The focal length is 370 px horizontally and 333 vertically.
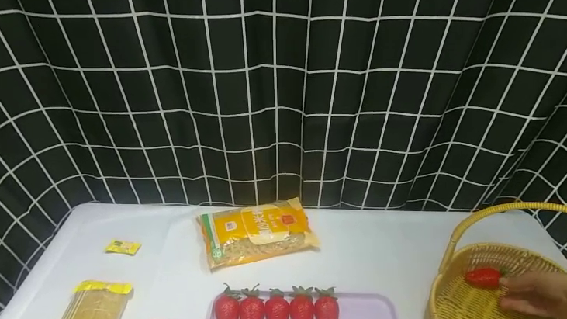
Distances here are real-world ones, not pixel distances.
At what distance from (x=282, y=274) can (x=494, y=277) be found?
371 mm

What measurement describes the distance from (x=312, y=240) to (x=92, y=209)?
46.6 cm

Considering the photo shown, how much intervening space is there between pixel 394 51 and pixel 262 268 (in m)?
0.454

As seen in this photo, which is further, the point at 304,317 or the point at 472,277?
the point at 472,277

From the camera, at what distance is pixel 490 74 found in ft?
2.072

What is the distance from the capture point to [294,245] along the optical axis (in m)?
0.687

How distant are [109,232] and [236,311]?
1.082ft

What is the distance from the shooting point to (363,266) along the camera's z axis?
65.8 centimetres

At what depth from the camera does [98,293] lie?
1.890ft

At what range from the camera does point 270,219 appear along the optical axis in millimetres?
719

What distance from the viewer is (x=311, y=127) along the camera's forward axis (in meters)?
0.660

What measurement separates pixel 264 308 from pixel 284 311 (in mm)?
33

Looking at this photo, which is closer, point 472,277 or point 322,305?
point 322,305

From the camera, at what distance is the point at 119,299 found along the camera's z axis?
580 millimetres

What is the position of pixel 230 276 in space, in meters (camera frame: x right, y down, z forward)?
(-0.092, 0.228, 0.631)

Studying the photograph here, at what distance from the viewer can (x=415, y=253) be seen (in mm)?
685

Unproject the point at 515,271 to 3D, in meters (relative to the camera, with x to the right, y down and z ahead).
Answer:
(0.404, 0.216, 0.615)

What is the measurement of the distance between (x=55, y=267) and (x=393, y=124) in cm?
66.9

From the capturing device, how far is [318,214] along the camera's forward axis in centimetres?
76.8

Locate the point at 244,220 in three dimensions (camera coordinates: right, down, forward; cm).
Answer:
(-7.6, 13.2, 71.4)

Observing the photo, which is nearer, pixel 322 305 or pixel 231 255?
pixel 322 305
